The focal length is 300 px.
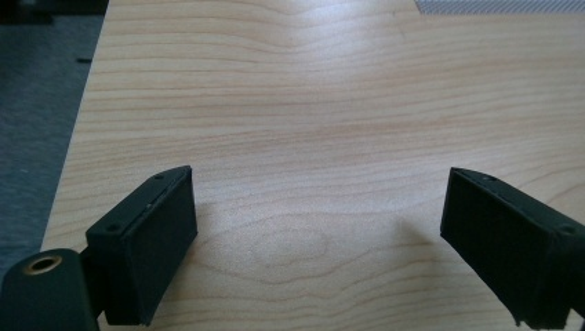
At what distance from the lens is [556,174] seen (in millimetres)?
120

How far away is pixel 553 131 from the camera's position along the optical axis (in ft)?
0.426

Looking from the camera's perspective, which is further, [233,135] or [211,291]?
[233,135]

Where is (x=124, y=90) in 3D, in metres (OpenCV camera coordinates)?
(-0.071, -0.032, 0.126)

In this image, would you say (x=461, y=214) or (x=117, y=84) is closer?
(x=461, y=214)

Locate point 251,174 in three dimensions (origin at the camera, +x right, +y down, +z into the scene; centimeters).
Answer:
(-1.5, 0.3, 11.2)

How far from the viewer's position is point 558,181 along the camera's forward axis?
11.8cm

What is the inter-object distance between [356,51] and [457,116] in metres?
0.055

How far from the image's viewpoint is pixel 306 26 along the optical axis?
152 millimetres

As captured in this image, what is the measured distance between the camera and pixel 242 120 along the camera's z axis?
12.3cm

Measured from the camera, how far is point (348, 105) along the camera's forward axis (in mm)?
130

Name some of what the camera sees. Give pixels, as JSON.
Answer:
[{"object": "placemat", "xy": [497, 4]}]

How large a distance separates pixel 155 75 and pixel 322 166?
84mm

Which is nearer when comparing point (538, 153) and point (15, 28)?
point (538, 153)

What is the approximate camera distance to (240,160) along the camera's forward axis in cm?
11.4

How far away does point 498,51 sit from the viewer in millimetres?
152

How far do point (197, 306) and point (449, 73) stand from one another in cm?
14.5

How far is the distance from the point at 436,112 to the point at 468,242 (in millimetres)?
68
